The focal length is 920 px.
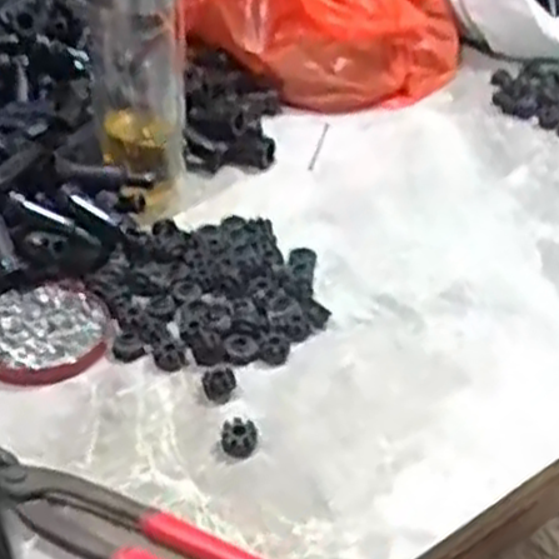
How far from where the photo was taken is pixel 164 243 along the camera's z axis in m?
0.611

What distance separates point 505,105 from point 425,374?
1.173ft

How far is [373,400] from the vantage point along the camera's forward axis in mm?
522

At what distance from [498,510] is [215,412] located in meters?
0.154

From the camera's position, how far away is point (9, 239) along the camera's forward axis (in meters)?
0.563

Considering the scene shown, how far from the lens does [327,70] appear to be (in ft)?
2.552

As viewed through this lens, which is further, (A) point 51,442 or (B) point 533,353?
(B) point 533,353

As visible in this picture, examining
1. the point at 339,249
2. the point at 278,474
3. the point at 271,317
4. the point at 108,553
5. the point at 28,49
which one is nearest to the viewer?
the point at 108,553

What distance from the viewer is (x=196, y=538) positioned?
41.9cm

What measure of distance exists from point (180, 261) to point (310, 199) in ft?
0.443

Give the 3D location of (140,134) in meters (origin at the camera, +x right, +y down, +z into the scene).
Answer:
(-0.099, -0.103, 0.652)

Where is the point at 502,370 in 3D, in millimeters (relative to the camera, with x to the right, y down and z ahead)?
(128, 53, 541)

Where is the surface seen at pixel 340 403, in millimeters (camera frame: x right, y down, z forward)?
(34, 69, 514)

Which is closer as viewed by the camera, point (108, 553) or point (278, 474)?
point (108, 553)

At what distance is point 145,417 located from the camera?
49.8 centimetres

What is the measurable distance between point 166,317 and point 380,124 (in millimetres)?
322

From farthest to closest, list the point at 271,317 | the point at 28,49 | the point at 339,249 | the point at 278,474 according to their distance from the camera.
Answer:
the point at 28,49 > the point at 339,249 > the point at 271,317 > the point at 278,474

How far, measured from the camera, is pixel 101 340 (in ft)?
1.769

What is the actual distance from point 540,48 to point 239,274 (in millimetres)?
450

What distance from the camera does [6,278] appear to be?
54.6 centimetres

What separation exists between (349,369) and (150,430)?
123 mm

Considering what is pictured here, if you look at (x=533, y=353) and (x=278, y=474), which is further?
(x=533, y=353)

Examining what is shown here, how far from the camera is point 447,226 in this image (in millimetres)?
676
